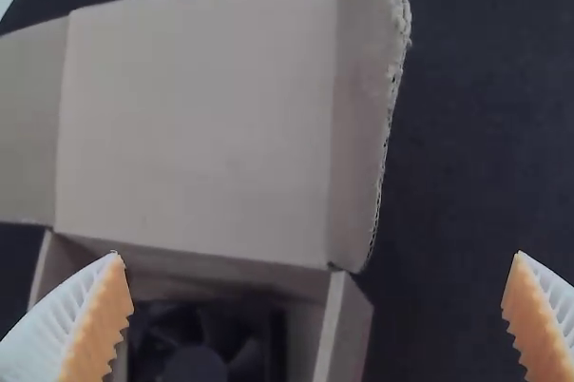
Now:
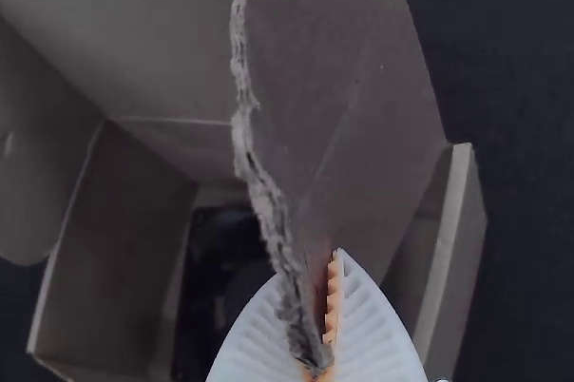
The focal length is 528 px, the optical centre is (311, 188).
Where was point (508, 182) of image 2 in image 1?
[385, 268]
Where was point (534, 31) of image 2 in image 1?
[412, 123]
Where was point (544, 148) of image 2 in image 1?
[417, 235]
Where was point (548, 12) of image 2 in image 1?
[427, 101]
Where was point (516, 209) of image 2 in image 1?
[392, 291]
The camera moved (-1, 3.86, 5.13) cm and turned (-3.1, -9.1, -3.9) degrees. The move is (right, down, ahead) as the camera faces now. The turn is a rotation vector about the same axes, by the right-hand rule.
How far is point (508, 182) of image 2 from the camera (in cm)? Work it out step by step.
In image 1: (385, 268)
Lens distortion: too large to triangulate
Estimated depth ≈ 24.9 cm
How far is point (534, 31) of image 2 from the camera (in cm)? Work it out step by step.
In image 1: (412, 123)
Lens distortion: too large to triangulate
Estimated depth ≈ 27.6 cm
